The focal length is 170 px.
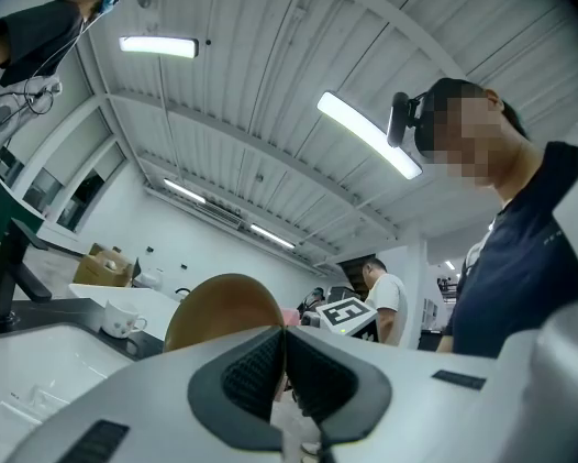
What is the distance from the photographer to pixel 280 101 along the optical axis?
1569mm

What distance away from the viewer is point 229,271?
418.7 cm

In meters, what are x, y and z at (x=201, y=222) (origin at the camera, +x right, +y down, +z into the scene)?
(-2.452, -0.275, 4.295)

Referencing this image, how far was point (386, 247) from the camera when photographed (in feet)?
8.901

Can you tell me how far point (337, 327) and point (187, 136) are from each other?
3.290 metres

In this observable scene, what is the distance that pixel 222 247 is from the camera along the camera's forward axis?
4.309 meters

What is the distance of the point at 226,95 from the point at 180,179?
2403 millimetres

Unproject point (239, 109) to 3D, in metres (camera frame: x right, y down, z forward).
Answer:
(-0.592, -1.533, 1.765)

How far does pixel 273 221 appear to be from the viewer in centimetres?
369.9

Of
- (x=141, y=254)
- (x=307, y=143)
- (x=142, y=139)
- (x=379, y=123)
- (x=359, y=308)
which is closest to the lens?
(x=359, y=308)

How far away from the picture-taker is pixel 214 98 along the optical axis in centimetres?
166.5

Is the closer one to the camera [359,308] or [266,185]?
[359,308]

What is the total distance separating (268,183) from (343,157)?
4.517 ft

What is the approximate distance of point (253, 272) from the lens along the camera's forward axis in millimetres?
4392

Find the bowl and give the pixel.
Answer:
(219, 307)

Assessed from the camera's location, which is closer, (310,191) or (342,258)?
(310,191)

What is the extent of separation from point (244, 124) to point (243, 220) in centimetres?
258.7

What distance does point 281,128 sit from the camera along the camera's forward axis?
1865mm
